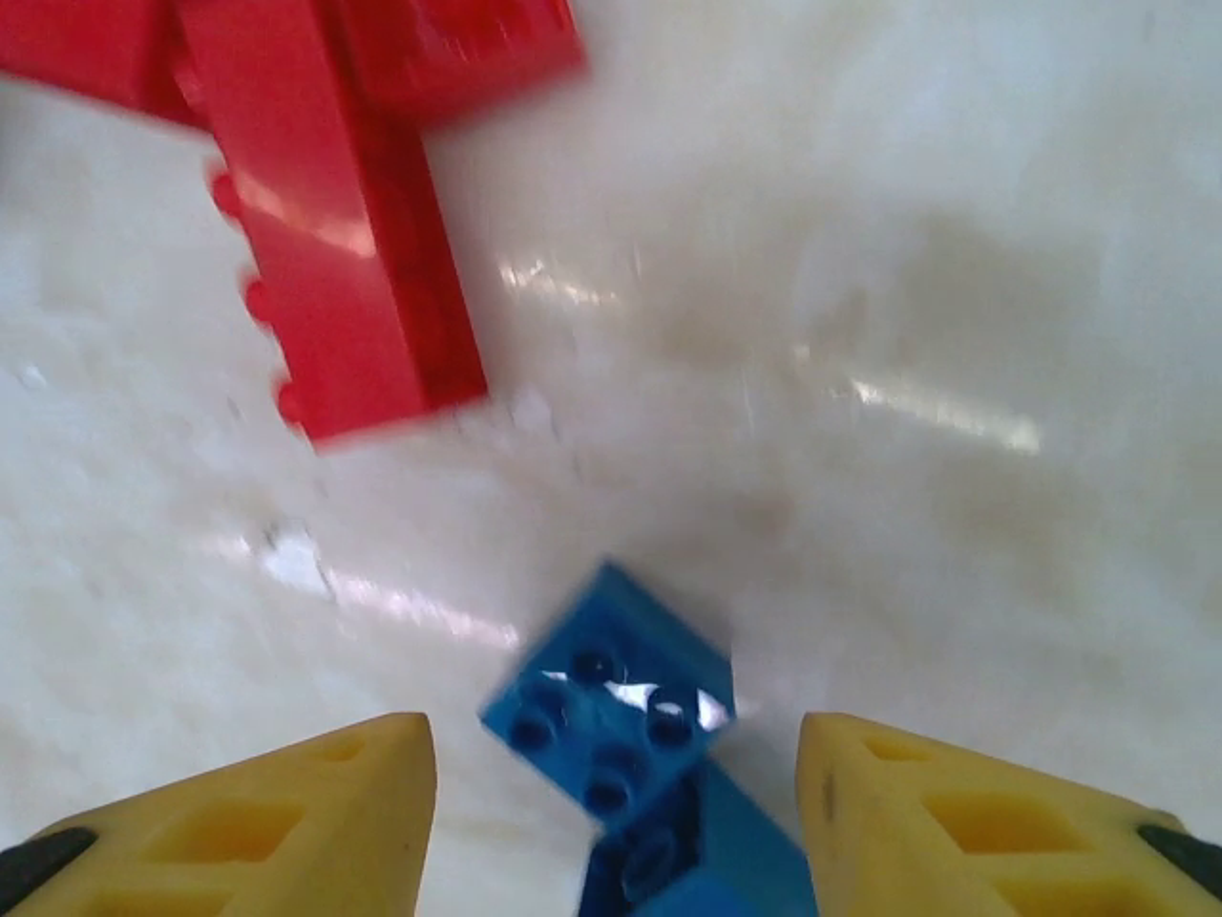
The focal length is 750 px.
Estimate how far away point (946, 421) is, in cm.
12.8
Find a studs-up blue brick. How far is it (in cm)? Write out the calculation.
Pixel: (621, 698)
Edge pixels: (553, 780), (682, 625)
Size in pixels = √((682 - 553)² + (780 - 625)²) = 202 px
Physical size ≈ 3.4 cm
Distance = focal length · physical size / size in pixels = 750 · 3.4 / 202 = 12.6 cm
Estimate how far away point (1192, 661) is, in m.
0.13
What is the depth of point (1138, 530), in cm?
12.7
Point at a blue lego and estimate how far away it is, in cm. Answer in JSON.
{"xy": [707, 854], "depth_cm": 11.7}
